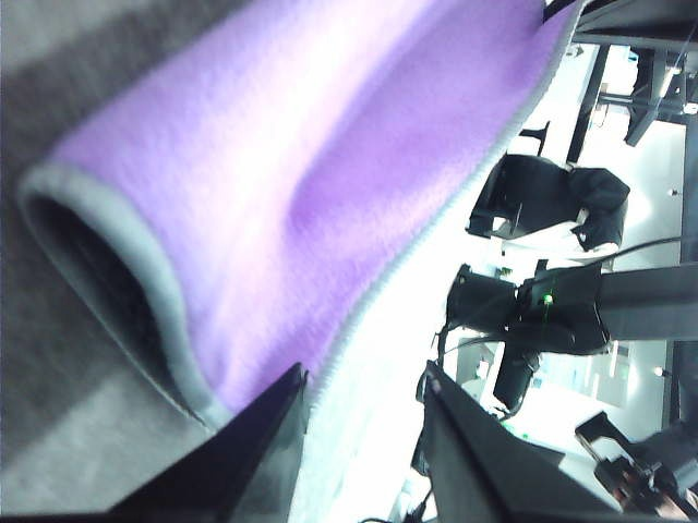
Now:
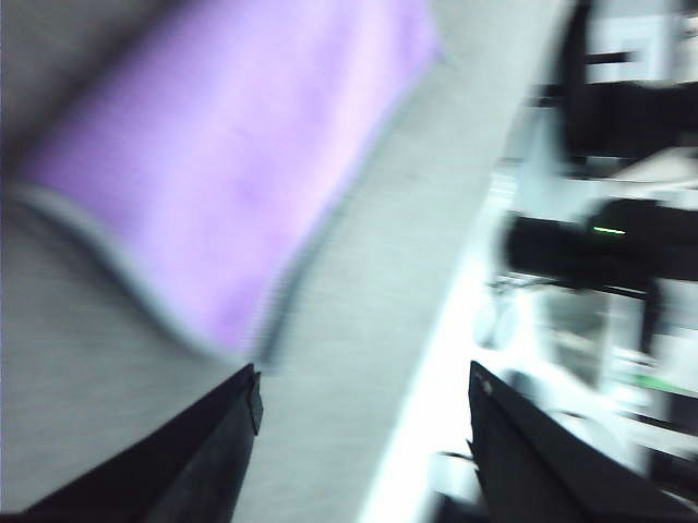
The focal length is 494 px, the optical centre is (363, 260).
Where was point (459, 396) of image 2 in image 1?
[392, 453]
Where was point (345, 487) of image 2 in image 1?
out of view
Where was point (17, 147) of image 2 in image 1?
[40, 112]
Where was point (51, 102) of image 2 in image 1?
[101, 54]
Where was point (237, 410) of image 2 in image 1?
on the gripper
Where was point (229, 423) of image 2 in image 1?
on the gripper
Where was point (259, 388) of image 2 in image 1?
on the gripper
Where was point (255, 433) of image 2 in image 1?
on the gripper
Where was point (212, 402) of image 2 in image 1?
on the gripper
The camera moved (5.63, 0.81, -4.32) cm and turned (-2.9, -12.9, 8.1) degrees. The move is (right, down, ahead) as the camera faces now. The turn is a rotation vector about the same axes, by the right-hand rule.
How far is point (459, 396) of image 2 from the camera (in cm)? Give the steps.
In image 1: (392, 453)
Lens distortion: small
With the camera's turn undone = (392, 453) rotated by (2.9, 12.9, -8.1) degrees = (532, 419)
Parallax in x = 532 - 459 = 73 px
Pixels from centre = 532 - 363 = 169 px
Depth = (focal length * move right - pixels from centre * move ahead) / parallax = (494 * 5.63 - 169 * (-4.32)) / 73 = (2781.22 - (-730.08)) / 73 = 3511.3 / 73 = 48.1 cm
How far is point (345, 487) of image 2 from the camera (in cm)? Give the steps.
In image 1: out of view, so can't triangulate
Depth by eye: about 32.3 cm
